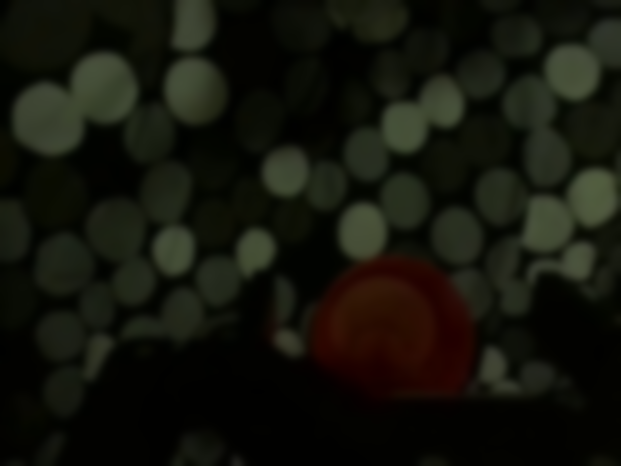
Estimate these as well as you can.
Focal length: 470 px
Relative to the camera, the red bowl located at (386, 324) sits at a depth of 39 centimeters.
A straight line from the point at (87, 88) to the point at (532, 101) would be 37 centimeters long.
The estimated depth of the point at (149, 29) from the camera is 41 centimeters.
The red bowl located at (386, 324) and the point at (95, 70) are 32 centimeters apart.
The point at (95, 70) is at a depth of 40 centimeters.
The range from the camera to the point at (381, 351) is 39 centimeters.
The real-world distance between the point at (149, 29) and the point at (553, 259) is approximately 38 centimeters.
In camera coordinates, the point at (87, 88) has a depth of 40 centimeters.
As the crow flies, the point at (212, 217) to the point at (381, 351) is 18 centimeters.
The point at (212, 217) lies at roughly 40 centimeters from the camera.
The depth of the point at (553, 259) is 37 centimeters.
